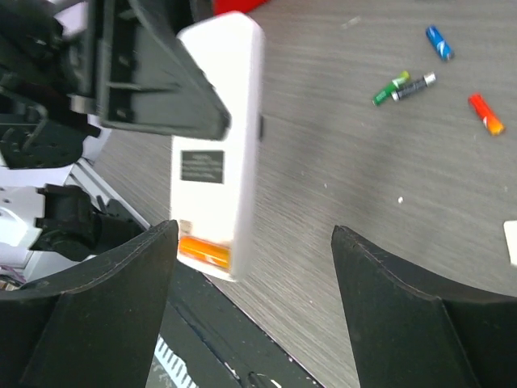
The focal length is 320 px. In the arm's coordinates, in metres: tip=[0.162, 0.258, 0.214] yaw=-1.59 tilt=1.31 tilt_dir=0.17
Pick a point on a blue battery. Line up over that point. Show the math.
Blue battery: at (439, 42)
Spot straight below the gripper: (373, 276)
Error right in the picture: about 0.098 m
Error up in the picture: about 0.219 m
Picture right, in the arm's axes = (cos(yaw), sin(yaw)) = (cos(-1.59), sin(-1.59)) = (-0.019, -1.000)
Picture up, in the arm's axes = (-sin(yaw), cos(yaw)) = (1.000, -0.019)
Move = error right * picture right + error up * picture up = 0.098 * (-0.019, -1.000) + 0.219 * (1.000, -0.019) = (0.217, -0.102) m
New position = tip + move = (0.162, 0.258) + (0.217, -0.102) = (0.379, 0.156) m
Length of the move = sqrt(0.217^2 + (-0.102)^2) = 0.240 m
Lined up to begin with (within 0.02 m)? 0.240 >= 0.02, so no
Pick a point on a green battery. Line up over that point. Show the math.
Green battery: at (402, 78)
Spot straight below the gripper: (373, 276)
Error right in the picture: about 0.059 m
Error up in the picture: about 0.193 m
Picture right, in the arm's axes = (cos(yaw), sin(yaw)) = (cos(-1.59), sin(-1.59)) = (-0.019, -1.000)
Picture up, in the arm's axes = (-sin(yaw), cos(yaw)) = (1.000, -0.019)
Move = error right * picture right + error up * picture up = 0.059 * (-0.019, -1.000) + 0.193 * (1.000, -0.019) = (0.192, -0.063) m
New position = tip + move = (0.162, 0.258) + (0.192, -0.063) = (0.354, 0.195) m
Length of the move = sqrt(0.192^2 + (-0.063)^2) = 0.202 m
Lined up to begin with (within 0.02 m)? 0.202 >= 0.02, so no
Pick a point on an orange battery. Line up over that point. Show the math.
Orange battery: at (493, 123)
Spot straight below the gripper: (373, 276)
Error right in the picture: about 0.120 m
Error up in the picture: about 0.118 m
Picture right, in the arm's axes = (cos(yaw), sin(yaw)) = (cos(-1.59), sin(-1.59)) = (-0.019, -1.000)
Picture up, in the arm's axes = (-sin(yaw), cos(yaw)) = (1.000, -0.019)
Move = error right * picture right + error up * picture up = 0.120 * (-0.019, -1.000) + 0.118 * (1.000, -0.019) = (0.116, -0.122) m
New position = tip + move = (0.162, 0.258) + (0.116, -0.122) = (0.278, 0.136) m
Length of the move = sqrt(0.116^2 + (-0.122)^2) = 0.168 m
Lined up to begin with (within 0.02 m)? 0.168 >= 0.02, so no
